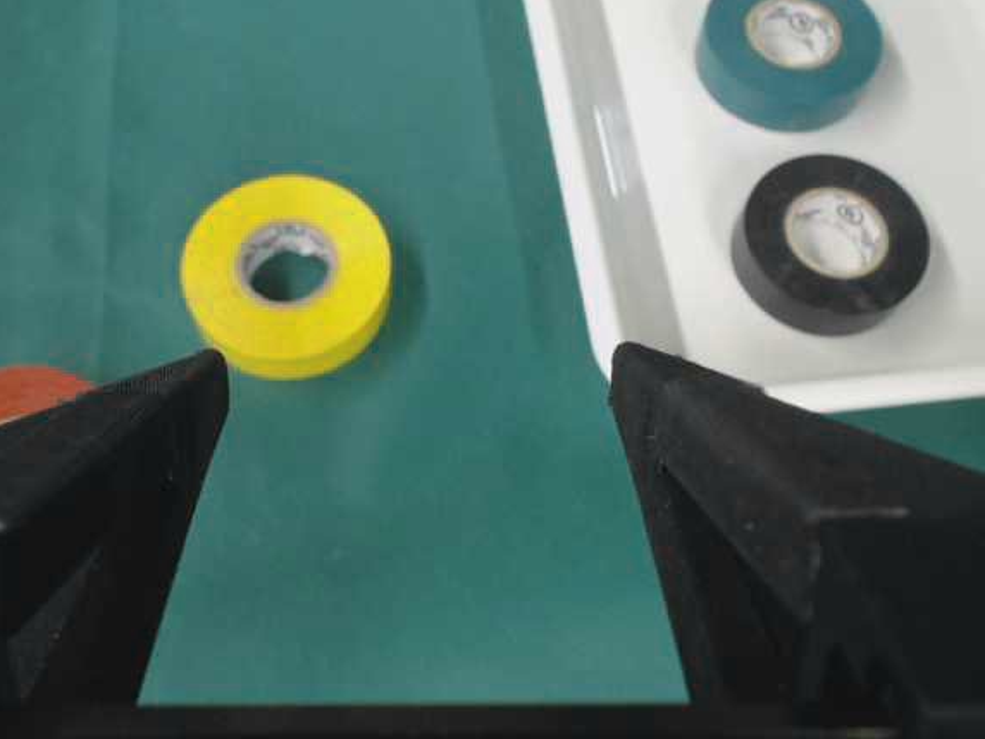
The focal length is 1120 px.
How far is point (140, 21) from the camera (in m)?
0.46
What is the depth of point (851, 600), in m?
0.08
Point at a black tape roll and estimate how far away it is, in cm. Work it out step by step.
Location: (830, 238)
Edge pixels: (762, 179), (891, 308)
Span in the image = √((891 - 762)² + (308 - 179)²) = 182 px
Physical span ≈ 6.4 cm
Depth = focal length × physical span / span in the image = 1120 × 6.4 / 182 = 39.4 cm
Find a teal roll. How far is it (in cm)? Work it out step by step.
Location: (787, 57)
Edge pixels: (705, 21), (871, 76)
Span in the image = √((871 - 705)² + (76 - 21)²) = 175 px
Physical span ≈ 6.6 cm
Depth = focal length × physical span / span in the image = 1120 × 6.6 / 175 = 42.2 cm
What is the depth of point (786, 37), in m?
0.44
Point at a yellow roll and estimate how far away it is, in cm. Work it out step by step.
Location: (305, 214)
Edge pixels: (181, 277), (390, 277)
Span in the image = 390 - 181 = 209 px
Physical span ≈ 7.2 cm
Depth = focal length × physical span / span in the image = 1120 × 7.2 / 209 = 38.6 cm
